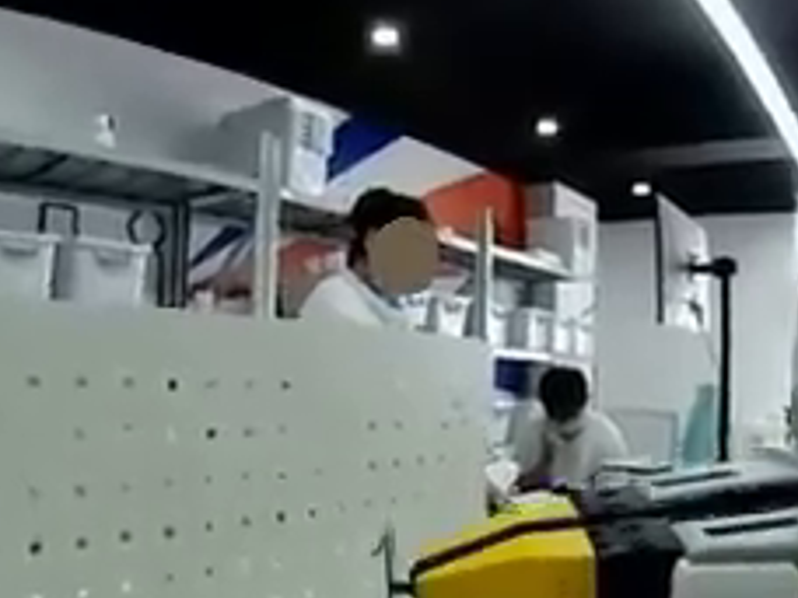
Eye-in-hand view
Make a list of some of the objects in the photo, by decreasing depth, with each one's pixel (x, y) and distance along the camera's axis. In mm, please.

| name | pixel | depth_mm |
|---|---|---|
| white storage bin | [544, 201] | 4938 |
| white storage bin | [572, 243] | 4760 |
| white storage bin | [530, 330] | 4222 |
| white storage bin | [302, 131] | 2977 |
| white storage bin | [89, 271] | 2266 |

